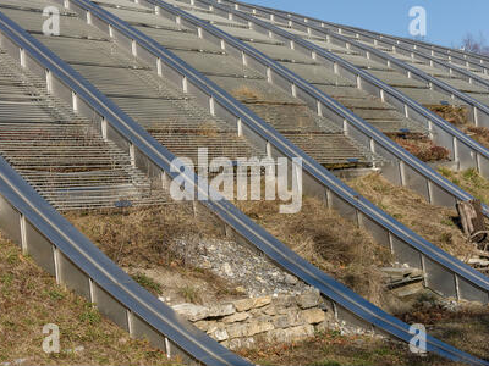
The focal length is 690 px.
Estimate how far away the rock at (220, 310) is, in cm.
976.6
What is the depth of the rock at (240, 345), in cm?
977.0
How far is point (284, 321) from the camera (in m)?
10.414
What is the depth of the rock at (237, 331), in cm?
984.4
